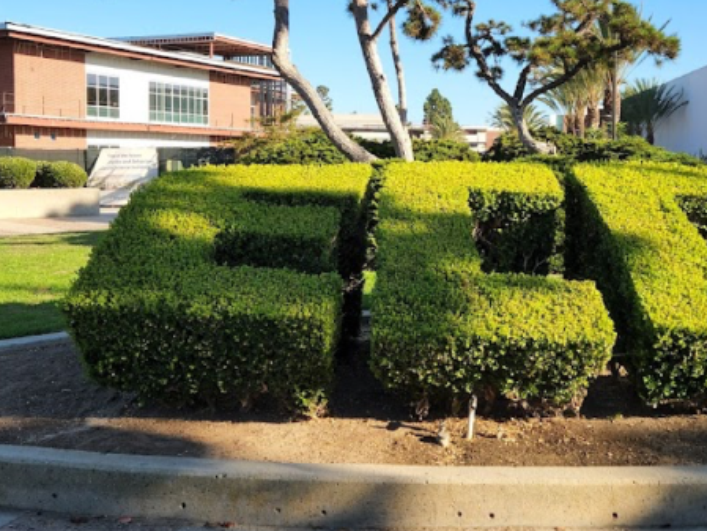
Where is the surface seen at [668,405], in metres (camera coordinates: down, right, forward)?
(0.69, 1.55, 4.03)

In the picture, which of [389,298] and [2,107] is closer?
[389,298]

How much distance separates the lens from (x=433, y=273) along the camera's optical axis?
4.17 meters

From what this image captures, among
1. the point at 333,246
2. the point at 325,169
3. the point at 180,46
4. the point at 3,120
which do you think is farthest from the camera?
the point at 180,46

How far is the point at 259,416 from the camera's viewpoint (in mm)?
4170

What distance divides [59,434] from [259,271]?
1175 mm

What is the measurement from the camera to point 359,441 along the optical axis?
150 inches

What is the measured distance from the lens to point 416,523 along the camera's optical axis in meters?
3.21

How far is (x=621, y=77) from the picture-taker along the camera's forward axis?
129 feet

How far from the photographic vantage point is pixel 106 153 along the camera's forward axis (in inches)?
1416

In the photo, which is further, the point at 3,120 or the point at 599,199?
the point at 3,120

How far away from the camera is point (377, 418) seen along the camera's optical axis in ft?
13.6

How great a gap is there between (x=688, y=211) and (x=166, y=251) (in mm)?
3052

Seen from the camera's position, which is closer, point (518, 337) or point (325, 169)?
point (518, 337)

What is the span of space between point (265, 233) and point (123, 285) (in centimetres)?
90

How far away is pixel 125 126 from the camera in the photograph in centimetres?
4255

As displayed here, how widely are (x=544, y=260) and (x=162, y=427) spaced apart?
2.49 metres

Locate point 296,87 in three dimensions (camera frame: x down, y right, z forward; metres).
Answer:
(-2.30, -0.72, 10.89)

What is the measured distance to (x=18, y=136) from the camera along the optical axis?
39.2m

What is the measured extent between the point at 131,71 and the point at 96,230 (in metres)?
27.4

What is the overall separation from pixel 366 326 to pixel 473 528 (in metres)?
3.00

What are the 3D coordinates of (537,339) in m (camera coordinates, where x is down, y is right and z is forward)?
(0.32, 0.79, 3.56)

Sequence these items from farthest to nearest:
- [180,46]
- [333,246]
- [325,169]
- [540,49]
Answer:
[180,46], [540,49], [325,169], [333,246]
